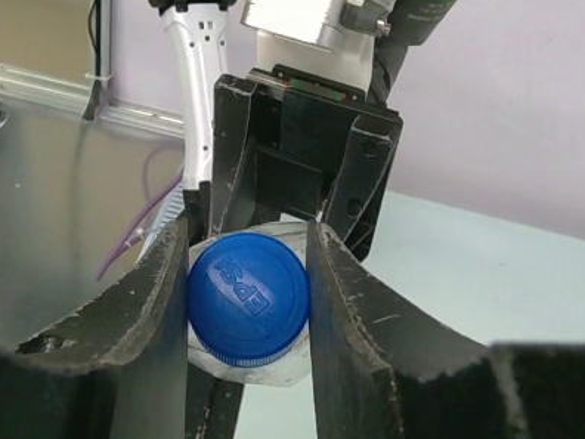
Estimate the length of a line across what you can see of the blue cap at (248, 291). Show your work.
True size ≈ 3.0 cm
Edges: (248, 232), (248, 365)
Size in the image = 365 - 232 = 133 px
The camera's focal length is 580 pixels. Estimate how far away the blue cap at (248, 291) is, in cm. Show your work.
Depth = focal length * true size / size in the image = 580 * 3.0 / 133 = 13.1 cm
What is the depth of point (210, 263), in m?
0.13
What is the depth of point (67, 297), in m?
0.66
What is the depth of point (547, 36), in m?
0.79
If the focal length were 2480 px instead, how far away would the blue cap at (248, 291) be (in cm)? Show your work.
Depth = focal length * true size / size in the image = 2480 * 3.0 / 133 = 55.9 cm
